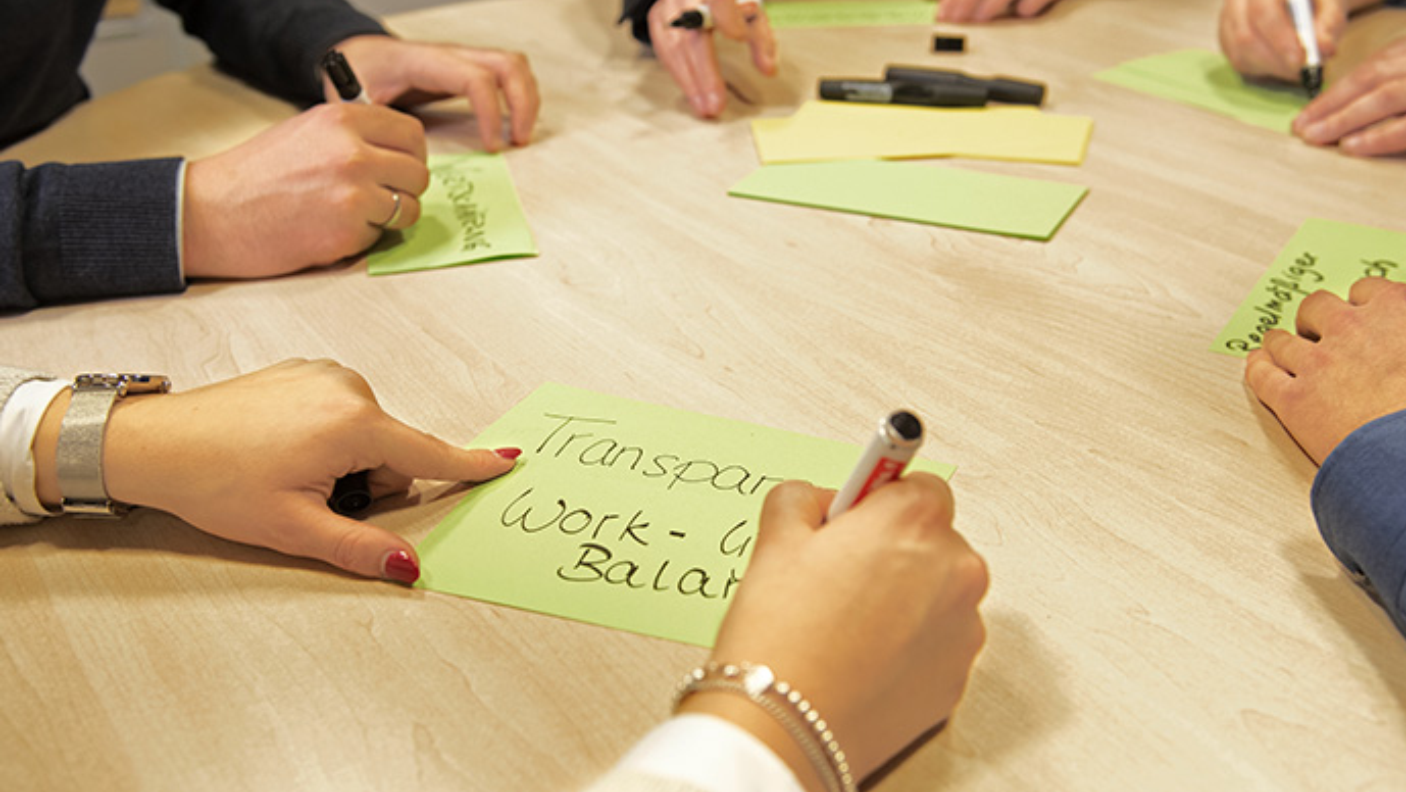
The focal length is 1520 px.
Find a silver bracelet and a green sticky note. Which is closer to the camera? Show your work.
Silver bracelet: pixel (788, 719), depth ≈ 47.6 cm
Green sticky note: pixel (625, 513), depth ≈ 59.8 cm
Comparison: 47.6 < 59.8
Answer: silver bracelet
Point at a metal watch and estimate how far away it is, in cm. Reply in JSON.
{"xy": [90, 439], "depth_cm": 59.4}
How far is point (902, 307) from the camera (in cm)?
74.3
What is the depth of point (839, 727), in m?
0.482
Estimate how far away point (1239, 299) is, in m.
0.754
